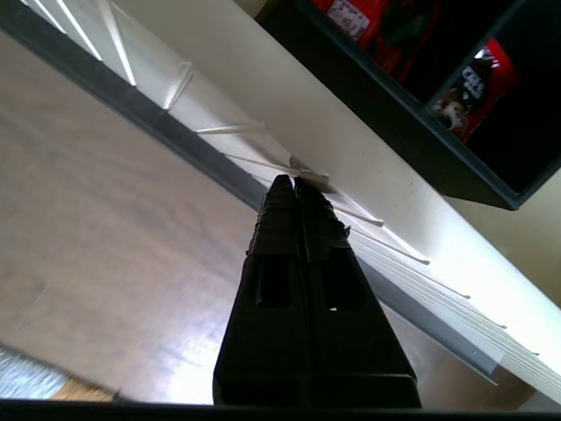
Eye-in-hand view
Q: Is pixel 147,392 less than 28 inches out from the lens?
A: Yes
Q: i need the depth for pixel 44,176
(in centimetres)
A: 43.8 centimetres
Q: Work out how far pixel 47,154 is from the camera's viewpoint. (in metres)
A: 0.436 metres
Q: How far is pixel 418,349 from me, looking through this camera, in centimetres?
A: 67.7 centimetres
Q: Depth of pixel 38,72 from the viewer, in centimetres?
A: 41.9 centimetres
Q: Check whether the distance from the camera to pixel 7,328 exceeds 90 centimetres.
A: No
